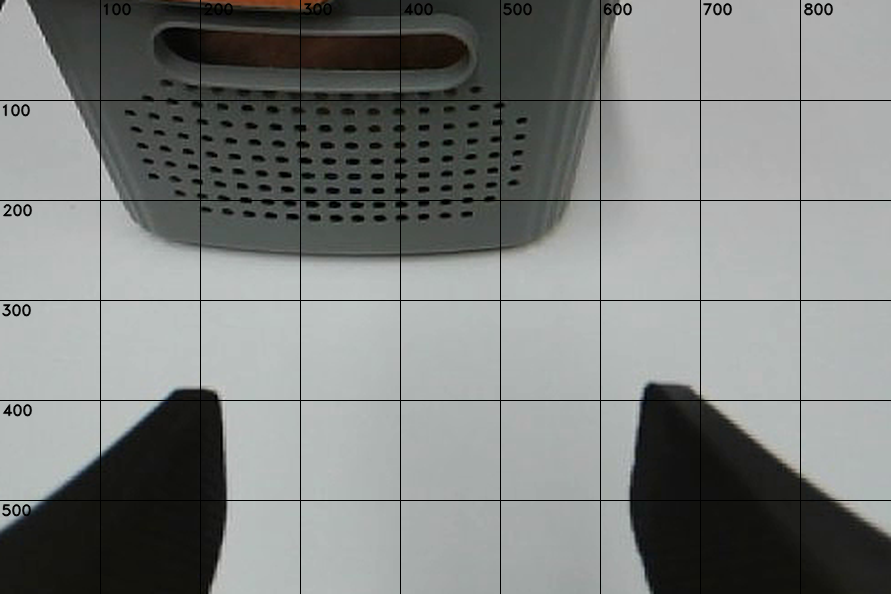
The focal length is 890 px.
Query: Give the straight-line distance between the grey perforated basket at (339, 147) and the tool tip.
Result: 10.4 in away.
